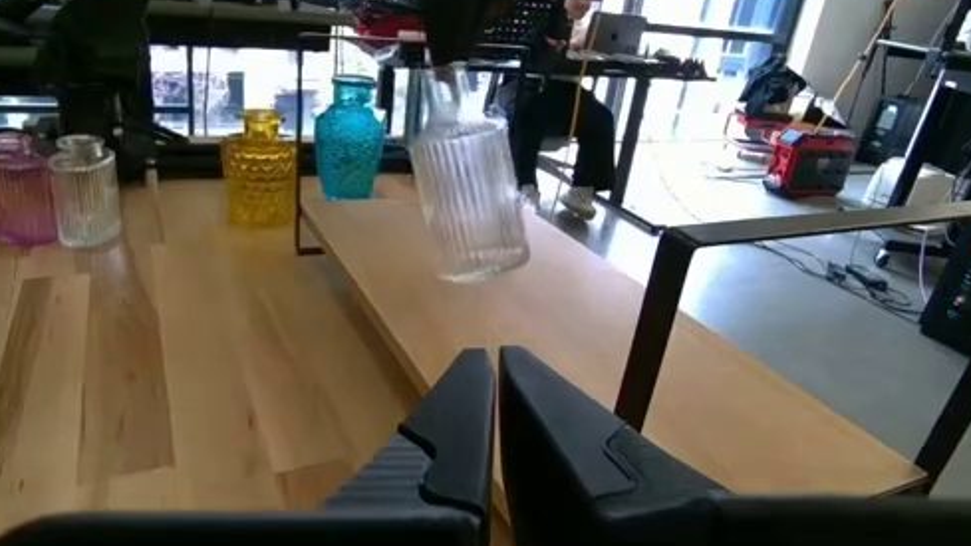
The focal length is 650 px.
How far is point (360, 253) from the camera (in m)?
0.463
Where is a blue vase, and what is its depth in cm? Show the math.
Position in the image: (348, 126)
Edge pixels: (316, 137), (382, 137)
Size in pixels = 382 - 316 = 66 px
Real size ~ 6.6 cm
Distance = focal length * real size / size in pixels = 650 * 6.6 / 66 = 65.0 cm
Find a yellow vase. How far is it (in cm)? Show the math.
Position in the image: (259, 157)
Edge pixels: (260, 110), (260, 225)
Size in pixels = 225 - 110 = 115 px
Real size ~ 11.3 cm
Distance = focal length * real size / size in pixels = 650 * 11.3 / 115 = 63.9 cm
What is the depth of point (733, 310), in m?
2.525
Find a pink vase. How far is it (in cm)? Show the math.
Position in the image: (12, 173)
Edge pixels: (6, 134), (20, 244)
Size in pixels = sqrt((20 - 6)**2 + (244 - 134)**2) = 111 px
Real size ~ 8.8 cm
Distance = focal length * real size / size in pixels = 650 * 8.8 / 111 = 51.5 cm
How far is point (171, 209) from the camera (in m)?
0.622
